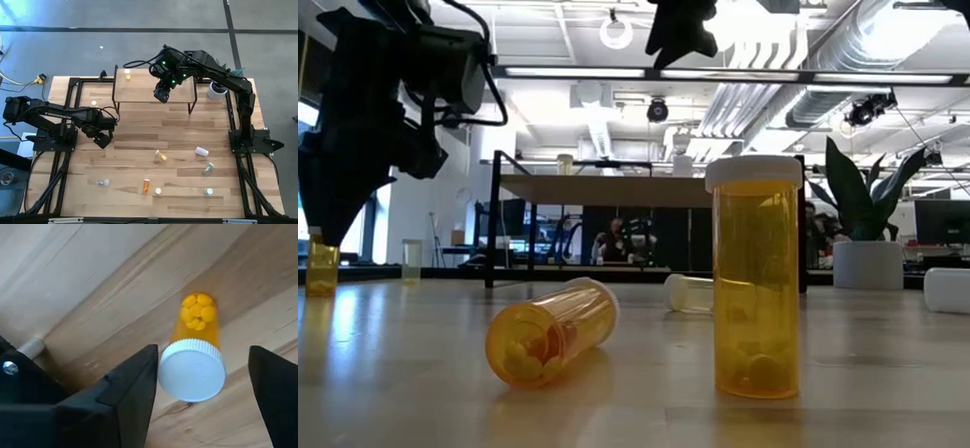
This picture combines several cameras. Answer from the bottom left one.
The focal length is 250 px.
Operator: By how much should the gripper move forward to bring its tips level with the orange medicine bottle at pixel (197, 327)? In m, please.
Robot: 0.012 metres
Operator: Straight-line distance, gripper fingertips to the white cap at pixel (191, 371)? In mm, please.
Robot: 20 millimetres
